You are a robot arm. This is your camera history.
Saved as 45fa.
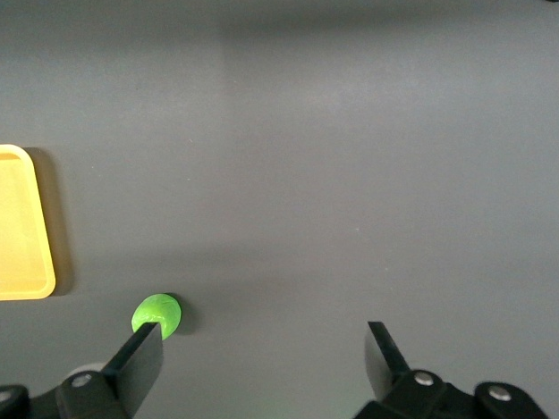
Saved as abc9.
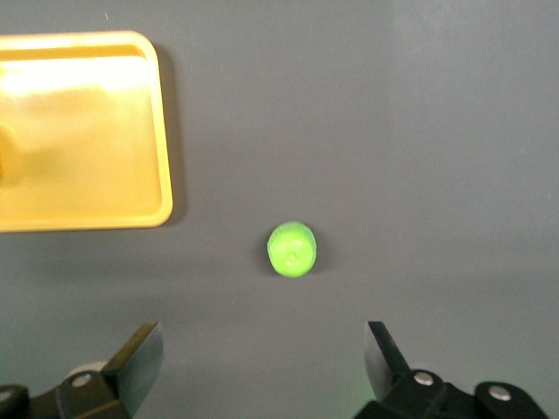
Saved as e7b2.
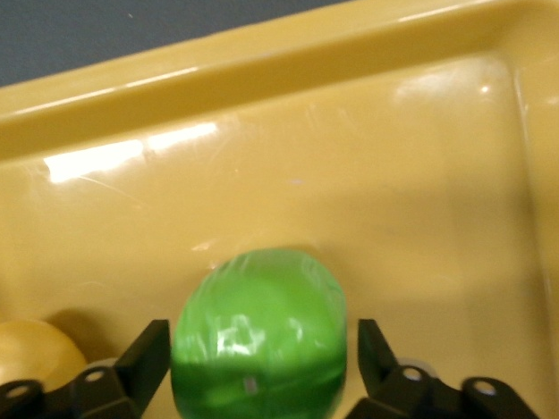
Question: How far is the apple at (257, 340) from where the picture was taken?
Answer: It's roughly 11.4 cm from the lens.

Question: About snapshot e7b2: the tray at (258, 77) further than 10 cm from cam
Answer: Yes.

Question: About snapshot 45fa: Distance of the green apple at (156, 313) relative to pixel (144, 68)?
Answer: It's about 39.2 cm.

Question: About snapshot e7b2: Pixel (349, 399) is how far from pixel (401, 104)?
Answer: Straight line: 15.3 cm.

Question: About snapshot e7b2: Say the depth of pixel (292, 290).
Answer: About 12.2 cm.

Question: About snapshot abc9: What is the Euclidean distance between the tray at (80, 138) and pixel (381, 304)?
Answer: Somewhere around 53.1 cm.

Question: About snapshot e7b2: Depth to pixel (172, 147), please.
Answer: Maybe 17.1 cm.

